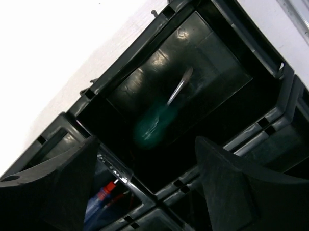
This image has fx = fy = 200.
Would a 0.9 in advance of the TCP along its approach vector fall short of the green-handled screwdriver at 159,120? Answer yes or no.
yes
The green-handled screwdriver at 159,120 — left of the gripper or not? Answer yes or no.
no
